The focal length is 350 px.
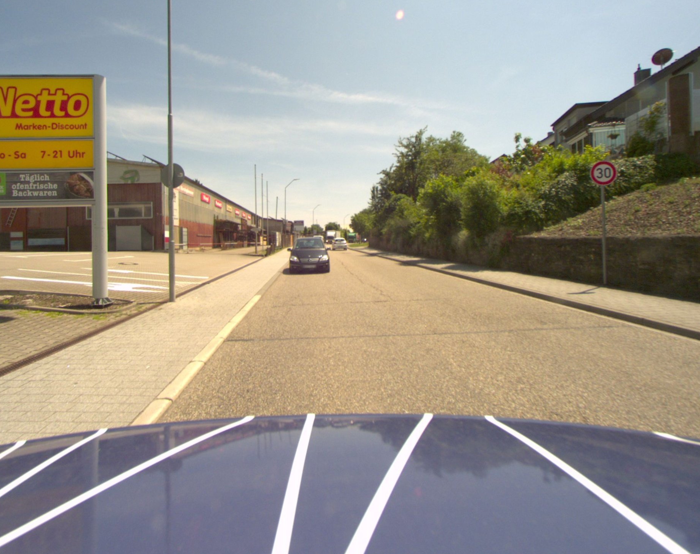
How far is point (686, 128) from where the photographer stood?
44.3ft

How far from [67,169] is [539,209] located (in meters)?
14.4

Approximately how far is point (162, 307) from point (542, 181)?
14.3 m

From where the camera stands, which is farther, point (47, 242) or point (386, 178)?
point (386, 178)

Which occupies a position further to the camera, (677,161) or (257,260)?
(257,260)

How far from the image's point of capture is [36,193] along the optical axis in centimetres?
617

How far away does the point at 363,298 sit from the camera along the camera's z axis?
31.0ft

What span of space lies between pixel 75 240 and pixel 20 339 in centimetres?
2455

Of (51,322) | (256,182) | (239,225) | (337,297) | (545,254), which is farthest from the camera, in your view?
(239,225)

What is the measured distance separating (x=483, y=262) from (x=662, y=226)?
20.4 feet

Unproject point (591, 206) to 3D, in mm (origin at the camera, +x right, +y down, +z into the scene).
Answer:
(8618, -2621, 13465)

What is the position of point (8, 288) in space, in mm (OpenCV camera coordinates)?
(-8930, 322, 8158)

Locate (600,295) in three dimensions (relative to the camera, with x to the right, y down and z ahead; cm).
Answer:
(567, 37, 880)

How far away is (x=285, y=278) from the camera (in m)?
14.2

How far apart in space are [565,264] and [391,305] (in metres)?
5.70

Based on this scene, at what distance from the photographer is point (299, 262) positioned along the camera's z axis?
14.8m

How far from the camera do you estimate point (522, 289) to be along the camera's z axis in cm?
972

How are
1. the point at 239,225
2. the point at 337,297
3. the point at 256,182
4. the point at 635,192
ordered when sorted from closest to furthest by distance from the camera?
the point at 337,297 → the point at 635,192 → the point at 256,182 → the point at 239,225

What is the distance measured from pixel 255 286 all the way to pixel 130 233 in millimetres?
18772

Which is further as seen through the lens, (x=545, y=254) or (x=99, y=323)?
(x=545, y=254)

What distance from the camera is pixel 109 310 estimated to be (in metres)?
6.83

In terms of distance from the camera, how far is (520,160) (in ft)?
62.3

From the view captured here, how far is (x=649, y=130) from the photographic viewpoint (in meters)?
14.8
